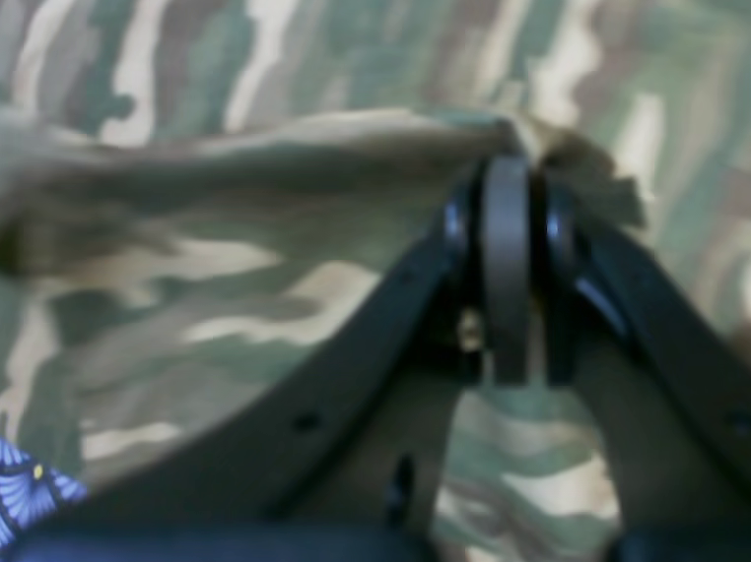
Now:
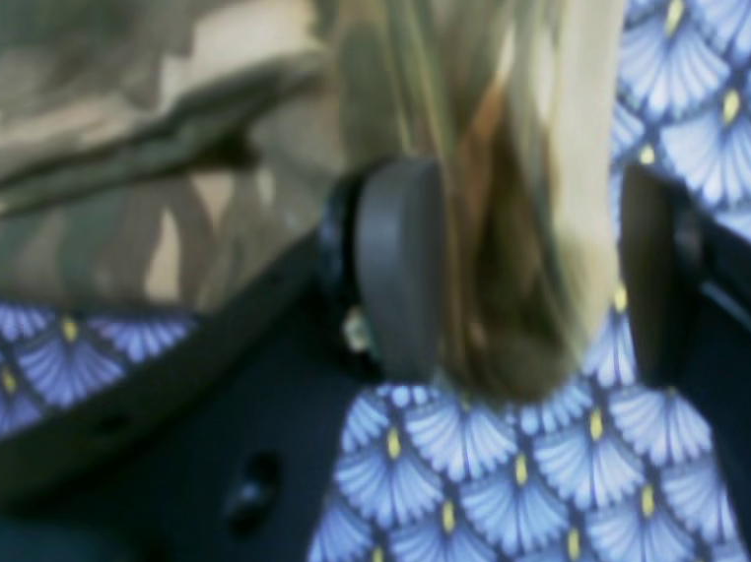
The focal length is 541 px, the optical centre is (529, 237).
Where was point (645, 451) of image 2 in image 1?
out of view
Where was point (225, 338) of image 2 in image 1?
on the gripper
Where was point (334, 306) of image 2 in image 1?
on the gripper
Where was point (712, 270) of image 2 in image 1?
on the gripper
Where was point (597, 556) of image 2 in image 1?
out of view
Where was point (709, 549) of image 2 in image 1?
out of view
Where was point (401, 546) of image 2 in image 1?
out of view
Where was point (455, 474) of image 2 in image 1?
out of view
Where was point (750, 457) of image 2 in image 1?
on the gripper
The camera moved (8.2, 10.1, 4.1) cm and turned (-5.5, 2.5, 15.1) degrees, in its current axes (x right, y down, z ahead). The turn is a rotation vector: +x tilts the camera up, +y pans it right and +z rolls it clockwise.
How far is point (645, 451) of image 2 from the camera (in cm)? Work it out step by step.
In image 1: out of view, so can't triangulate
Depth ≈ 16.2 cm
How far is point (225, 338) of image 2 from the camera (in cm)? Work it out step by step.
In image 1: it moves with the camera, so can't triangulate
Depth ≈ 6.8 cm
